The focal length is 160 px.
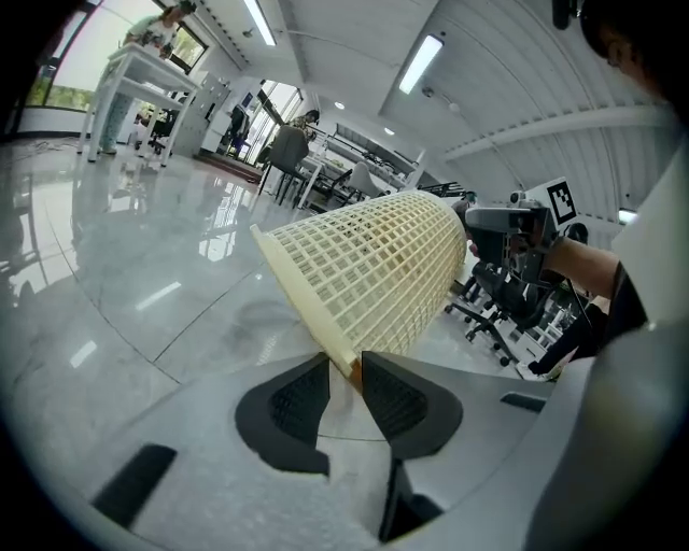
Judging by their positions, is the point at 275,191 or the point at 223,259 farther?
the point at 275,191

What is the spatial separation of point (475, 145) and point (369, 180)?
2.79m

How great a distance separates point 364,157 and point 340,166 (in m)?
0.50

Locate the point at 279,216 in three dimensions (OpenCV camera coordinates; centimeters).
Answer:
(-50.3, -43.6, 118.1)

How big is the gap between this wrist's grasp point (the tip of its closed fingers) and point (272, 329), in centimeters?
23.7

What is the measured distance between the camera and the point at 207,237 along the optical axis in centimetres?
42.3

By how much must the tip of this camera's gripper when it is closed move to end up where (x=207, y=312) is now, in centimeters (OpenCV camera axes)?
(-24.8, 1.7, 12.2)

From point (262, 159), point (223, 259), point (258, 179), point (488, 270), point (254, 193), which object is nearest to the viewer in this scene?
point (223, 259)

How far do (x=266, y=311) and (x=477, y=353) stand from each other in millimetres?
1098

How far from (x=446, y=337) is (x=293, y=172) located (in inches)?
75.99

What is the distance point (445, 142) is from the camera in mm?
2732

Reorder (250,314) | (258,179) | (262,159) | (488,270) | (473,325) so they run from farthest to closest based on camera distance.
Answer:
(258,179) → (262,159) → (473,325) → (488,270) → (250,314)

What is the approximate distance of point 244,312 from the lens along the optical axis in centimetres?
28.4

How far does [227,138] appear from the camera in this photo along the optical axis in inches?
123.27

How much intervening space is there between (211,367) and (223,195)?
4.089 ft

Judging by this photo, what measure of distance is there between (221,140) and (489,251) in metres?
5.69

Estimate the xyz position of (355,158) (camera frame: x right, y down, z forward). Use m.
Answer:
(0.244, -2.378, 2.976)

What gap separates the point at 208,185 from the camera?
3.251 feet

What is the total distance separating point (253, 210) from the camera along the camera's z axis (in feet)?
3.25

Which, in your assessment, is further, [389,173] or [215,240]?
[389,173]

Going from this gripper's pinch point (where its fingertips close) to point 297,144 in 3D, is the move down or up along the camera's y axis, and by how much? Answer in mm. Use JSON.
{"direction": "up", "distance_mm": 1344}

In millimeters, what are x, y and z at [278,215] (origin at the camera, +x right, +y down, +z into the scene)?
(-520, -452, 1198)

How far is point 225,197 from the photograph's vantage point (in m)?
0.93

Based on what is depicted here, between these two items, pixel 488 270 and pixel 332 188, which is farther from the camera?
pixel 332 188

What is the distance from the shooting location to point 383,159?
319.5cm

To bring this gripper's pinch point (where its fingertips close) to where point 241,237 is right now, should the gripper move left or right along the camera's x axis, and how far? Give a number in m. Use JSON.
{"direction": "left", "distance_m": 0.400}

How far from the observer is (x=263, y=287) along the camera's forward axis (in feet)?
1.24
